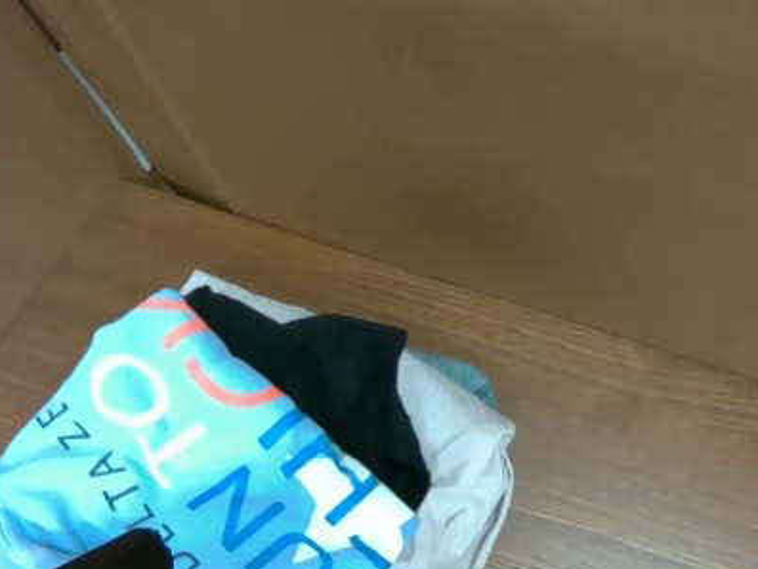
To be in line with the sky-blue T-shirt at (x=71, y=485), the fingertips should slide 180 mm left.
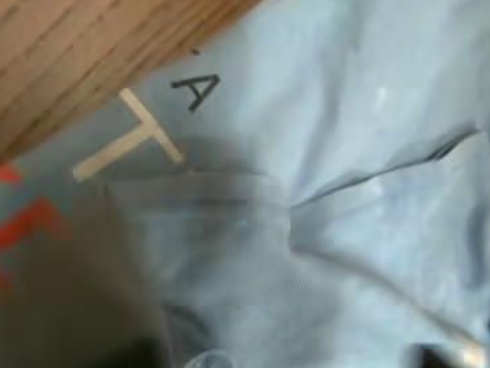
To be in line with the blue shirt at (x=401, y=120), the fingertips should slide 43 mm right.
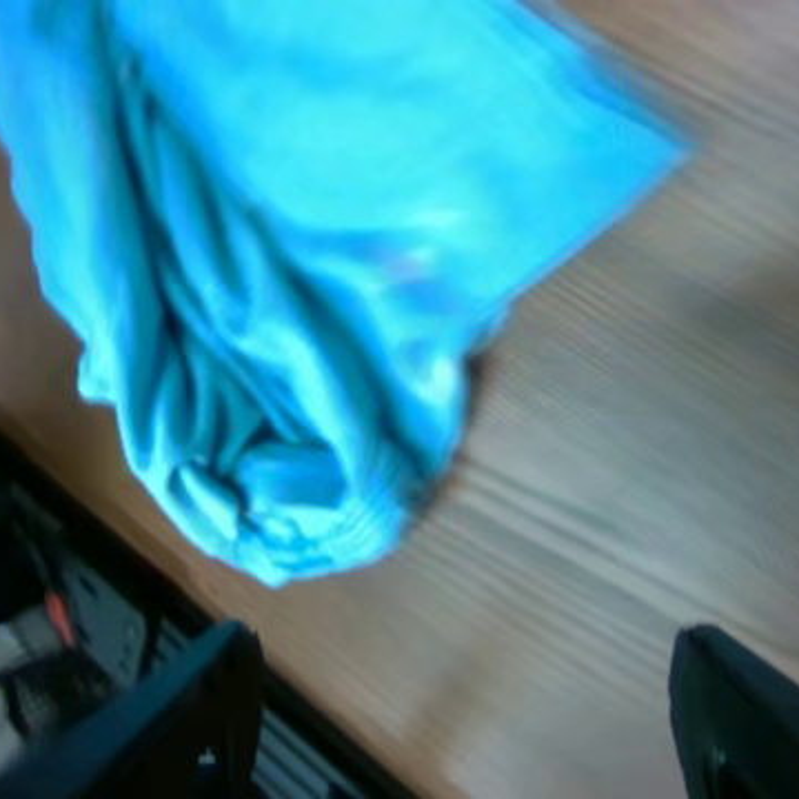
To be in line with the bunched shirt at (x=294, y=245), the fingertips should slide 68 mm left.
